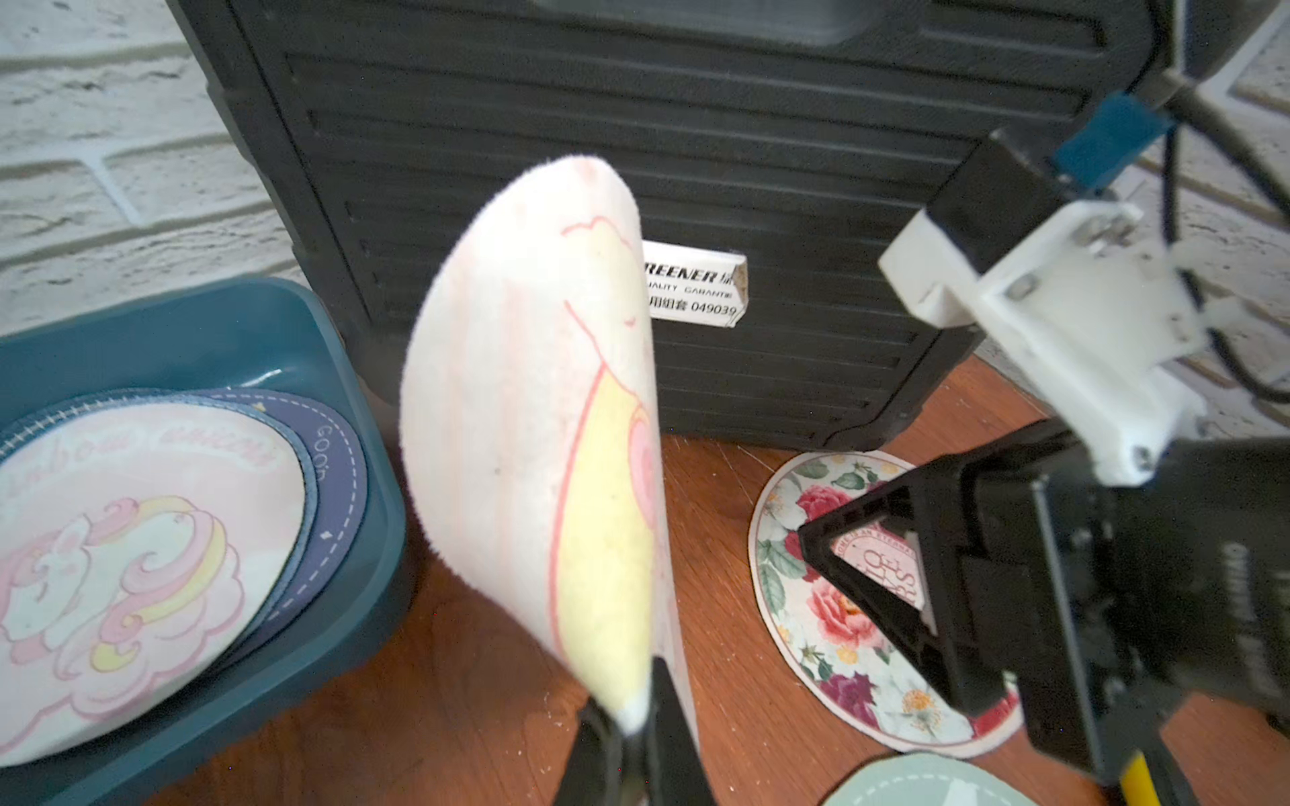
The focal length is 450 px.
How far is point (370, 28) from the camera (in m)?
0.151
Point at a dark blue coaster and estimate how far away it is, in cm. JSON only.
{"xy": [334, 475], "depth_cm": 28.4}
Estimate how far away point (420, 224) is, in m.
0.203
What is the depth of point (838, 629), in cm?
26.8
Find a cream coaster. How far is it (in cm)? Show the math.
Location: (517, 418)
Edge pixels: (504, 189), (556, 659)
Size in the image = sqrt((556 - 504)**2 + (659 - 189)**2) = 473 px
Actual size ~ 7.0 cm
Distance from the camera = focal length * actual size / size in the image = 450 * 7.0 / 473 = 6.7 cm
